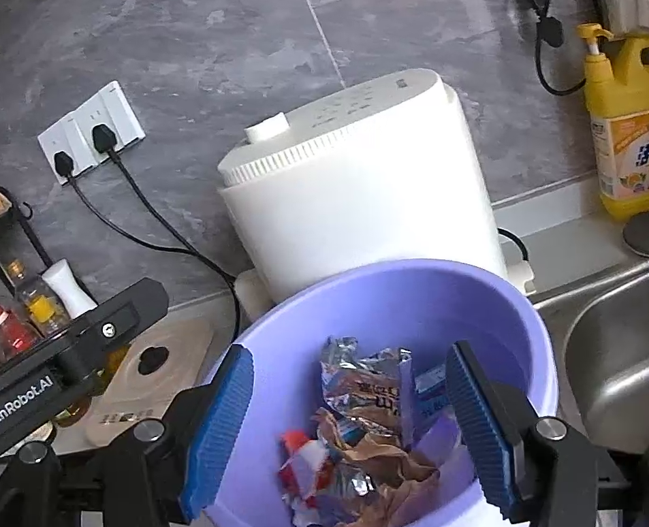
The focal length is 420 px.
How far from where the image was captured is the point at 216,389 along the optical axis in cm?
9.7

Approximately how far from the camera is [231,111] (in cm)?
47.1

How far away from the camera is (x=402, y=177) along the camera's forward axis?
26.1 cm

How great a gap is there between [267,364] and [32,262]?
1.939 feet

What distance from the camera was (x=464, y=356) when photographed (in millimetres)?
103

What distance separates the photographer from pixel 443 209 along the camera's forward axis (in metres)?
0.273

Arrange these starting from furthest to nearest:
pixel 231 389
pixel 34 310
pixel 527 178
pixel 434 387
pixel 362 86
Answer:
1. pixel 34 310
2. pixel 527 178
3. pixel 362 86
4. pixel 434 387
5. pixel 231 389

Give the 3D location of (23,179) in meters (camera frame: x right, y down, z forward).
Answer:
(-0.488, -0.127, 0.539)

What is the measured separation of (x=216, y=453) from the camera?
0.085 meters

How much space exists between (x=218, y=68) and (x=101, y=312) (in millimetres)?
391

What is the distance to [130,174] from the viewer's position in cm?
52.4

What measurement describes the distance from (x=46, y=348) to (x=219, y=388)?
0.195 feet

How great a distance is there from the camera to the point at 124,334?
151 millimetres

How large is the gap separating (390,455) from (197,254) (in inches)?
17.34

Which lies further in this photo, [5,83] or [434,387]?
[5,83]

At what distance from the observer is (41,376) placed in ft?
0.344

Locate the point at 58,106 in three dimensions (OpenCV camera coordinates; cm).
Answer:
(-38.1, -21.4, 47.5)

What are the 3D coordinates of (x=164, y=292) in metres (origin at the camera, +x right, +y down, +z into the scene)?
(-0.070, 0.013, 0.175)

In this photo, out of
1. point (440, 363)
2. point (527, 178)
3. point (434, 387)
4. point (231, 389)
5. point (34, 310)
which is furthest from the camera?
point (34, 310)

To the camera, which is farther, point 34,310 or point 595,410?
point 34,310

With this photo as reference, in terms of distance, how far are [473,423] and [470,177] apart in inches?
8.76

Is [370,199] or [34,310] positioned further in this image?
[34,310]

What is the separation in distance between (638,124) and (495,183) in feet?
0.649
